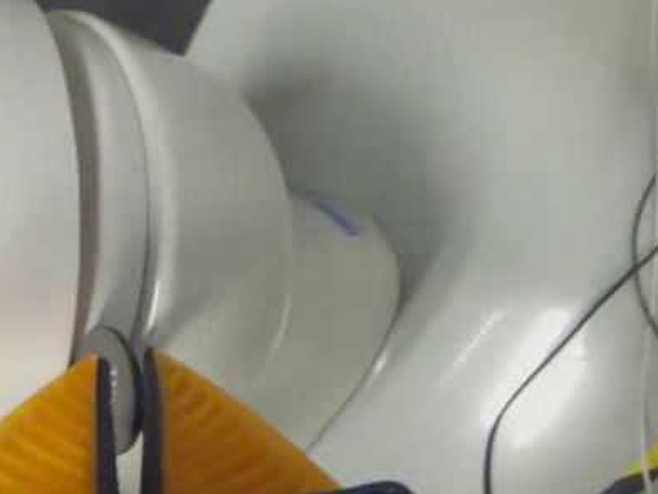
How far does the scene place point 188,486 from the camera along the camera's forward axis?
91 mm

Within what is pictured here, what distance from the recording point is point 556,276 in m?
0.39

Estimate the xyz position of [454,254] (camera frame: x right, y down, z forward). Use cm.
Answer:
(10.3, 1.0, 44.2)

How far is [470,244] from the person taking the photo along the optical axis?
17.09 inches

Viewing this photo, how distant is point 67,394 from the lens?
0.12 metres

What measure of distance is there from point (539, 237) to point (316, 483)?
13.56 inches

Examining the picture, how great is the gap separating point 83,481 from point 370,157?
1.437 ft

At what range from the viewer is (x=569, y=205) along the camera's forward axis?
1.263 feet

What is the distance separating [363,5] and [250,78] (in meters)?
0.16

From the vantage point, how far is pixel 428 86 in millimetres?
461

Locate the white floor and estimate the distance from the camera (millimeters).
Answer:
[455,83], 444 millimeters

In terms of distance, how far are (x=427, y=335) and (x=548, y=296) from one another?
0.11 m

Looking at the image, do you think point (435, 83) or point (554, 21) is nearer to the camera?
point (554, 21)

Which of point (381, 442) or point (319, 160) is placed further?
point (319, 160)

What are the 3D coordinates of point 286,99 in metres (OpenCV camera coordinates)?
(-0.040, -0.170, 0.547)

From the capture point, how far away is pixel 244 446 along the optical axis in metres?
0.11

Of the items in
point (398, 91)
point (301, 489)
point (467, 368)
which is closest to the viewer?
point (301, 489)

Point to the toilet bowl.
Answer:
[220, 199]

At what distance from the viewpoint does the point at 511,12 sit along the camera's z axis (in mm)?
408
